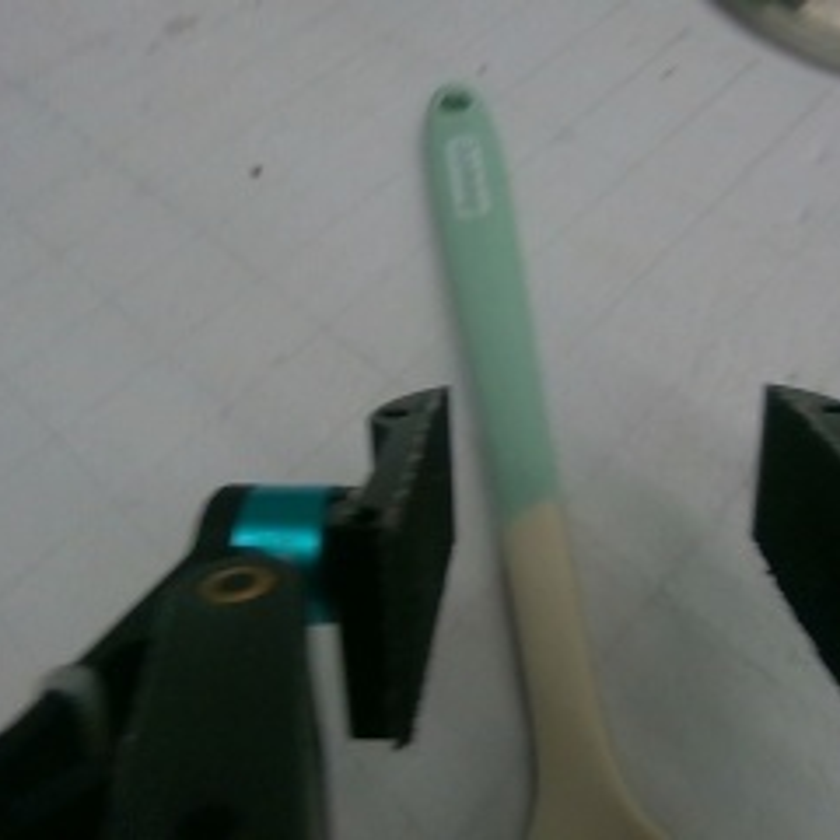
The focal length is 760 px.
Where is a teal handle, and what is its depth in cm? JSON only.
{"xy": [470, 169], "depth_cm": 16.4}
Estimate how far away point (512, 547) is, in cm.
12.0
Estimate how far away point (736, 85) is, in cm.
17.6
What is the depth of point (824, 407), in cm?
8.8
